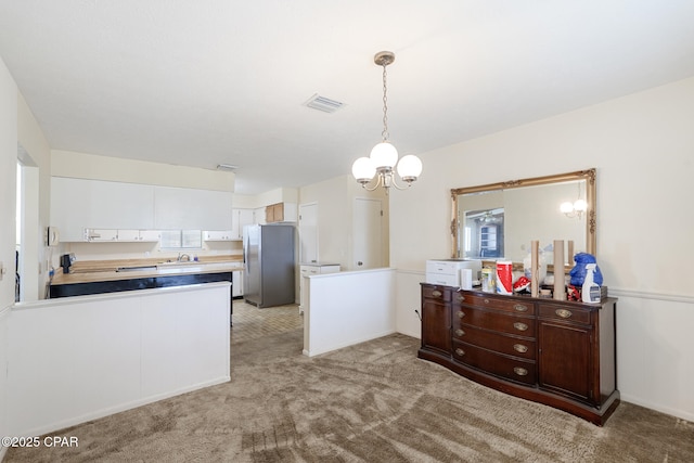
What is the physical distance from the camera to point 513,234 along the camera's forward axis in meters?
3.35

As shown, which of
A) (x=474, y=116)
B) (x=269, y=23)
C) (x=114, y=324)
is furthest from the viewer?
(x=474, y=116)

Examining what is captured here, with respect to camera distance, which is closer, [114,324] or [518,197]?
[114,324]

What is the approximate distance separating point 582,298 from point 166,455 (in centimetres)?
308

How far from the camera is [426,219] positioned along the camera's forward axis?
4238 mm

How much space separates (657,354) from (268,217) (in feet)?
21.4

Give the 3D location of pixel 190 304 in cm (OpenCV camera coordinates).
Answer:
(-140, 65, 288)

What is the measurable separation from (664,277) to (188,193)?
570 centimetres

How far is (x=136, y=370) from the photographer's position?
260cm

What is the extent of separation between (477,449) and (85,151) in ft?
17.7

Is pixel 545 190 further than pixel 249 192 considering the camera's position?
No

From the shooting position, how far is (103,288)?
427 cm

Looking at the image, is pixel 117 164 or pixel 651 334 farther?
pixel 117 164

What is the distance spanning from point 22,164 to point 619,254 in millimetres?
5516

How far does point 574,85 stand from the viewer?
2.45m

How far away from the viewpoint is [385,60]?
208 centimetres

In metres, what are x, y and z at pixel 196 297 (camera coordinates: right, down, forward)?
(-1.36, 0.60, 2.92)

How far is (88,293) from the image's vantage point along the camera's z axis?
4.16 meters

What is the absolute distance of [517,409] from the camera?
8.26ft

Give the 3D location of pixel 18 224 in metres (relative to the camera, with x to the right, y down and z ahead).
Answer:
(-3.27, -0.06, 3.22)

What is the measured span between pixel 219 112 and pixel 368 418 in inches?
113

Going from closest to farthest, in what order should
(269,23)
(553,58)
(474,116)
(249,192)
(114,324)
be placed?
(269,23) → (553,58) → (114,324) → (474,116) → (249,192)

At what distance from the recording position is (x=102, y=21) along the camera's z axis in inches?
67.7
